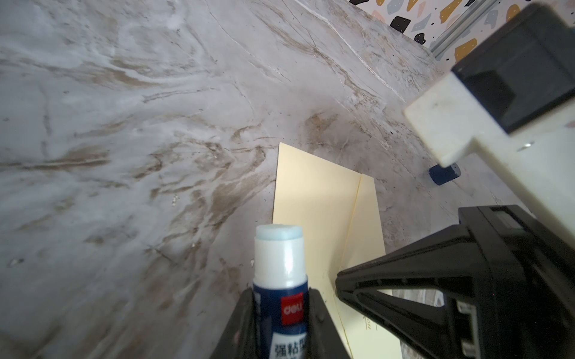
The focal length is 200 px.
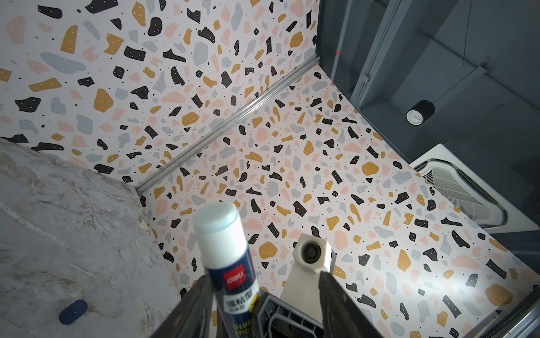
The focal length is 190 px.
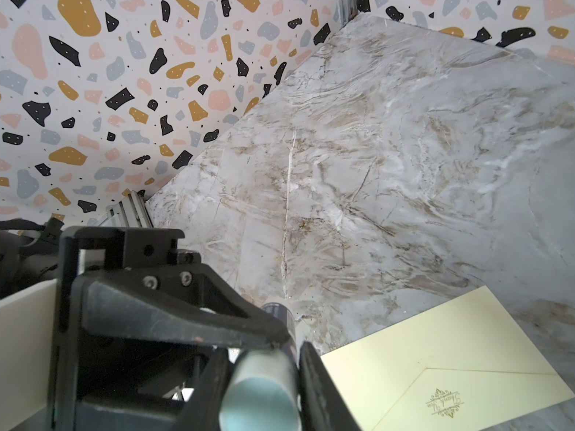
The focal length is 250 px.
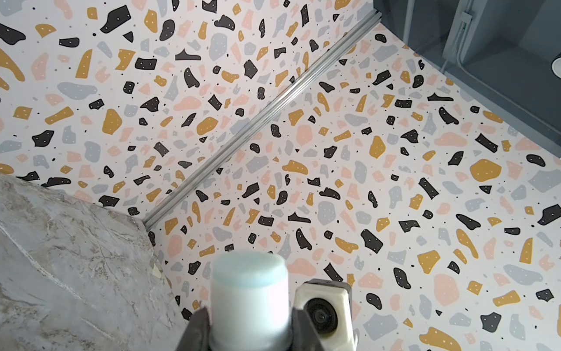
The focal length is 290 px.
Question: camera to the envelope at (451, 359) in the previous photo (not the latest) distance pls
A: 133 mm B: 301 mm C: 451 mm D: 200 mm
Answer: B

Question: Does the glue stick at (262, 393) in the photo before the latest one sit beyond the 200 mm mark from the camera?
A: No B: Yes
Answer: A

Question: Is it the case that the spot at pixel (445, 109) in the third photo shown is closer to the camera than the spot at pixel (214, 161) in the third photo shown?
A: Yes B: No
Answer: A

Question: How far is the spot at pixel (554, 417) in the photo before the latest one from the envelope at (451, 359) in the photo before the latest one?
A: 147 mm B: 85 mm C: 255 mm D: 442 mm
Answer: B

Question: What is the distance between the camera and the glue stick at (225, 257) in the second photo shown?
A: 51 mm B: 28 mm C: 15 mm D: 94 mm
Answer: D

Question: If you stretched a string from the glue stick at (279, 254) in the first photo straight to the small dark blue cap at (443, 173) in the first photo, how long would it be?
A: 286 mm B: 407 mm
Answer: A

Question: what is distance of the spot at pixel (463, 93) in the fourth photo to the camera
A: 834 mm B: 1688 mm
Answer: A

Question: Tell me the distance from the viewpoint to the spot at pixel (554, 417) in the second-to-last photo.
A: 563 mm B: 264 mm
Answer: B

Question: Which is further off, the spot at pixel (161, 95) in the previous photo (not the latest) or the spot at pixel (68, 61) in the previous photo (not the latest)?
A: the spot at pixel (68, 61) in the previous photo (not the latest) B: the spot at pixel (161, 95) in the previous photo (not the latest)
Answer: B

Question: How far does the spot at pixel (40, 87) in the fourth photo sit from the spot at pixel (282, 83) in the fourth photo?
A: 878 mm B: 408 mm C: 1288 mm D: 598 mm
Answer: D

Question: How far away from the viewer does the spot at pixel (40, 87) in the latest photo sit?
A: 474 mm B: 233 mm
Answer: A

